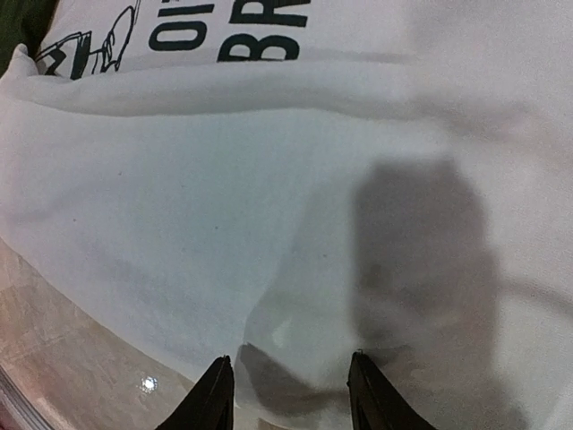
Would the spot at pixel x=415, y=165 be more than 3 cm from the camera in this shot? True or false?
True

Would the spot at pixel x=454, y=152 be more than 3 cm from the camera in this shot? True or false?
True

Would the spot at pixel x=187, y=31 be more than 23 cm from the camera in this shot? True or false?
False

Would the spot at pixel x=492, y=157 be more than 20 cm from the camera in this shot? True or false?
False

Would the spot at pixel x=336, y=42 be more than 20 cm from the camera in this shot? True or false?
False

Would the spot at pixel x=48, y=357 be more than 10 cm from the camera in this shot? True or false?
True

